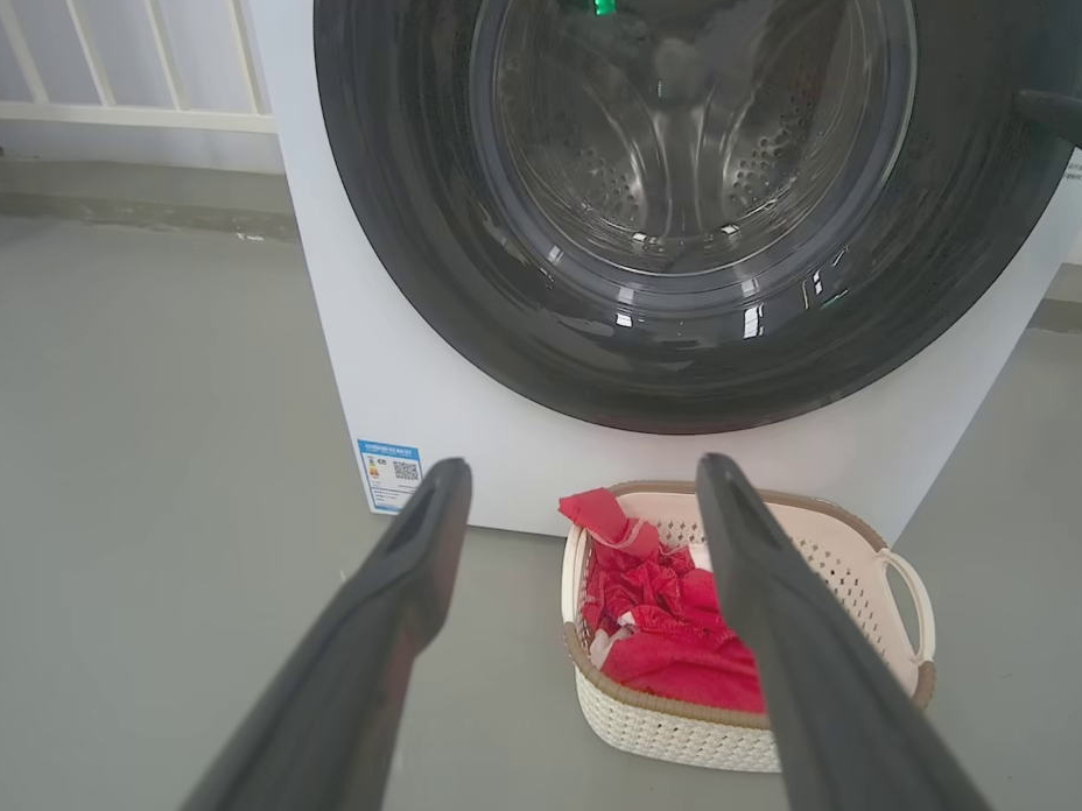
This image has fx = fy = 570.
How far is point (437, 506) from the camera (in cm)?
8.7
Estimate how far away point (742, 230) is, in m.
0.46
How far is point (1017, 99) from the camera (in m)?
0.32
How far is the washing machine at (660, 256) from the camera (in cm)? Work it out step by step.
Real size ≈ 59.6 cm
Edges: (307, 256), (1063, 256)
Size in the image = 1063 − 307 = 756 px
Distance = focal length × real size / size in the image = 570 × 59.6 / 756 = 44.9 cm
